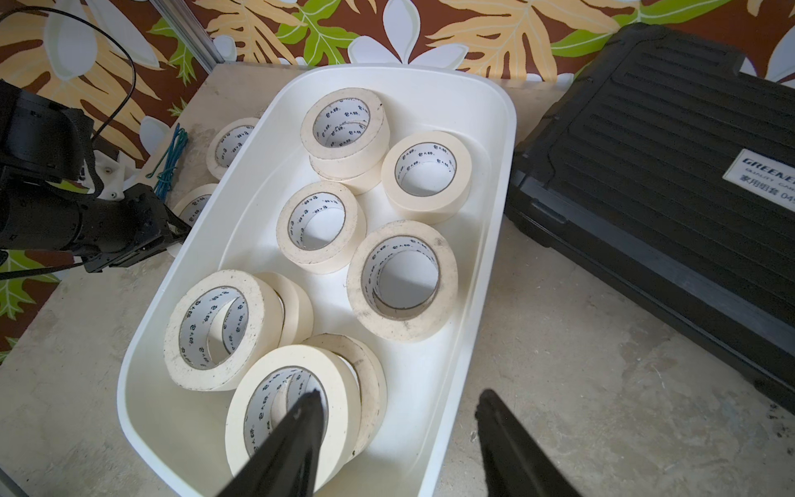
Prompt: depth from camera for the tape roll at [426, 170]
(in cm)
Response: Close to 40.5 cm.

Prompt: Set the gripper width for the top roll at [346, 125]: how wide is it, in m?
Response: Just about 0.112 m.

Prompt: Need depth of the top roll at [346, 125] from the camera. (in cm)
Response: Looks like 41.9 cm.

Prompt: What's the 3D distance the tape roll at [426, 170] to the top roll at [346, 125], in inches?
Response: My estimate is 5.4 in.

